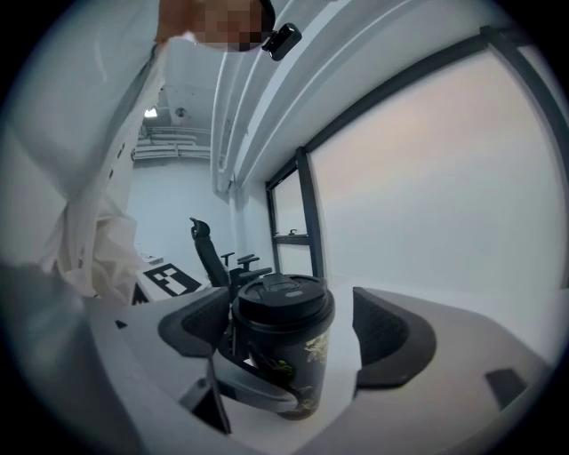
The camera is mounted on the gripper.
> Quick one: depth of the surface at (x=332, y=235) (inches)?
42.8 inches
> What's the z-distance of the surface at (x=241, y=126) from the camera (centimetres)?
100.9 centimetres
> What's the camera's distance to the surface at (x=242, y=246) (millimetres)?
2504 millimetres
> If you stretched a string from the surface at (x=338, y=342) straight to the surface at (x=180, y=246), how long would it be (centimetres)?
308.2 centimetres
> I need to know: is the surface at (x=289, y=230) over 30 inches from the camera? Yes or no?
yes
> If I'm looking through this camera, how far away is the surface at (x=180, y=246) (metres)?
2.357 metres
